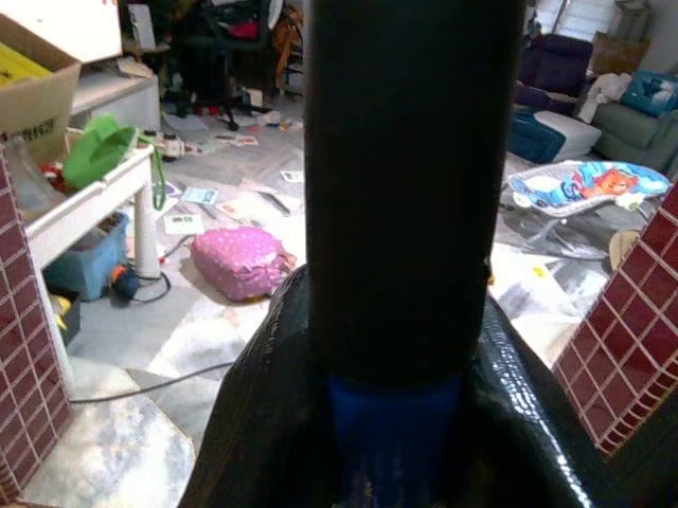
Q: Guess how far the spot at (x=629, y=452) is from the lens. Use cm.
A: ~57.9 cm
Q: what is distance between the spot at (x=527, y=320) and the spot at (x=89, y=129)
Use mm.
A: ~1199 mm
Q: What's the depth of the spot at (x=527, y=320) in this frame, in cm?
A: ~113.4 cm
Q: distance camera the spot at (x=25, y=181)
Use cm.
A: ~90.0 cm
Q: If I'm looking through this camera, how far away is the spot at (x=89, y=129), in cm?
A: ~104.0 cm
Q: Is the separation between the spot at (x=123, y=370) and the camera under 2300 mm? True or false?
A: true
